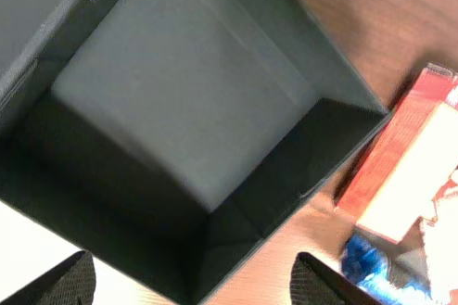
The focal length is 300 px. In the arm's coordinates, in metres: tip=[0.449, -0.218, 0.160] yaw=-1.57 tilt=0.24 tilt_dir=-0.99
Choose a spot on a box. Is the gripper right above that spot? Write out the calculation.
Box: pixel (156, 115)
Where the gripper would land: (148, 137)
Error right in the picture ≈ 0.007 m
Error up in the picture ≈ 0.019 m
Picture right, in the arm's axes = (cos(yaw), sin(yaw)) = (cos(-1.57), sin(-1.57)) = (0.001, -1.000)
Picture up, in the arm's axes = (-sin(yaw), cos(yaw)) = (1.000, 0.001)
Move = error right × picture right + error up × picture up = 0.007 × (0.001, -1.000) + 0.019 × (1.000, 0.001) = (0.019, -0.007) m
Goal = tip + move = (0.449, -0.218) + (0.019, -0.007) = (0.468, -0.225) m
Length of the move = √(0.019² + (-0.007)²) = 0.02025 m
Lined up (within 0.02 m)? 0.02025 ≥ 0.02, so no
